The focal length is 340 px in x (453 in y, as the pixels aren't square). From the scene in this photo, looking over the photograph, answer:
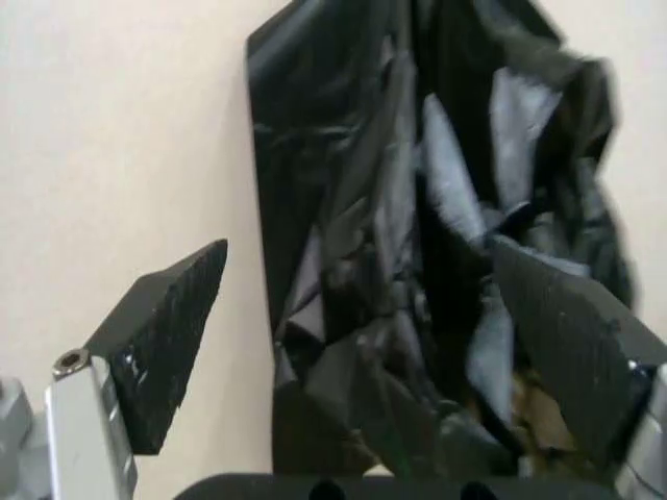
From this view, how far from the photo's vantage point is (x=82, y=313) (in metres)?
0.289

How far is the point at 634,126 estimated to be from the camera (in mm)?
441

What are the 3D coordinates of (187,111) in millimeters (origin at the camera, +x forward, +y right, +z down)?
(270, -117, -86)

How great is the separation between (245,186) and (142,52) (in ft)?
0.355

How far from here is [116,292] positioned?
0.293m

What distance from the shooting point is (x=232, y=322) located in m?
0.338

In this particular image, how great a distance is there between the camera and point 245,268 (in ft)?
1.068

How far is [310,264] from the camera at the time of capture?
0.900 feet

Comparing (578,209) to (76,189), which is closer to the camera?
(578,209)

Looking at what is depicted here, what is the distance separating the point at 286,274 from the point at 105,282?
0.514 ft

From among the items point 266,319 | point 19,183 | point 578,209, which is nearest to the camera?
point 578,209

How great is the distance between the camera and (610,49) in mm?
394

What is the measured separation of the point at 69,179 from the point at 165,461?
0.234m

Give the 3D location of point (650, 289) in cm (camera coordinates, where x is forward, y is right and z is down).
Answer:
(53.1, 50.6, 4.1)

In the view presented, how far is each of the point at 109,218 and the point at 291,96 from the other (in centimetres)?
16.7

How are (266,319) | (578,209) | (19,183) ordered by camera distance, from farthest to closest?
(266,319)
(19,183)
(578,209)

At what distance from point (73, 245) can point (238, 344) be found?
0.513 ft

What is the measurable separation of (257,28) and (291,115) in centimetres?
5.9

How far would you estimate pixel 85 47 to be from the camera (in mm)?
238

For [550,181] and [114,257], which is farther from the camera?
[114,257]

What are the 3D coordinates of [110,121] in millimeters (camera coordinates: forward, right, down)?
(256, -170, -76)

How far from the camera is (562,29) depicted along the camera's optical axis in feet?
1.207

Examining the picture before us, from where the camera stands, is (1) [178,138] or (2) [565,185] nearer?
(2) [565,185]
